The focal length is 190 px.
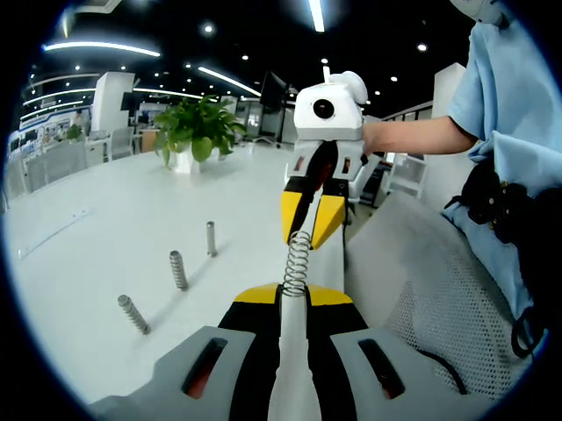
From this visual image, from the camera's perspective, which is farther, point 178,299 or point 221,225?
point 221,225

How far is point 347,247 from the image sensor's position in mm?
353

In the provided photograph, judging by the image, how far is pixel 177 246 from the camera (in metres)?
0.266

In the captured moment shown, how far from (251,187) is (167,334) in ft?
1.675

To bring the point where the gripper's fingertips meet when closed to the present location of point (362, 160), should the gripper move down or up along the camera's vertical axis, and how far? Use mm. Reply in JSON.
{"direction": "up", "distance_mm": 105}

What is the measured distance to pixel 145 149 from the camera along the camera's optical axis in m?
3.162

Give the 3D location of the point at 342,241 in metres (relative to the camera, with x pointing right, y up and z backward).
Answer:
(0.115, -0.078, -0.375)

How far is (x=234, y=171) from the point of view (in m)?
0.748

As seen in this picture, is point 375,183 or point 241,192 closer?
point 241,192

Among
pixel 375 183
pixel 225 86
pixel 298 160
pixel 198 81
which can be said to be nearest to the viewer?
pixel 298 160

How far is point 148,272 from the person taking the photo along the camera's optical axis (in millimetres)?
197

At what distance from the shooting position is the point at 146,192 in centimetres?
42.2

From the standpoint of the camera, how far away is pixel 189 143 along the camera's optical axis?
54.8cm

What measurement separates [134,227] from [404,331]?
0.462 m

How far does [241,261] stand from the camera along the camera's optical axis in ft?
0.890

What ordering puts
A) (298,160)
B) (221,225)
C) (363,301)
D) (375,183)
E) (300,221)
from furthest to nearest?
(375,183) → (221,225) → (363,301) → (298,160) → (300,221)

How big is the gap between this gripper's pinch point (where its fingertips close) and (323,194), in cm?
8.7

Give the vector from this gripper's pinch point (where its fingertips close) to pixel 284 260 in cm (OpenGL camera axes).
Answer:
(-0.9, -3.2, -17.9)

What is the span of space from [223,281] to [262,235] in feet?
0.457

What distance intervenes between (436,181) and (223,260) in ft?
7.222

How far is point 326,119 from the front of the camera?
0.182 metres

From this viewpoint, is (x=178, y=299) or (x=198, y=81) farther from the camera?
(x=198, y=81)

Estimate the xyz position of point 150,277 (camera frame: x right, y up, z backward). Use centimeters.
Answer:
(-19.0, -10.1, -19.0)

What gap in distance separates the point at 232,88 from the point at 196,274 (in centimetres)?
652.1

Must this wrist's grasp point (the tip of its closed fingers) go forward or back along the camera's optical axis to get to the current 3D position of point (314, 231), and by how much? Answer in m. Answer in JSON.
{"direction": "forward", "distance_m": 0.031}

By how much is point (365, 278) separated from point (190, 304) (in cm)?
25.1

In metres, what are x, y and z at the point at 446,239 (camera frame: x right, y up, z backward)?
(0.197, -0.044, -0.166)
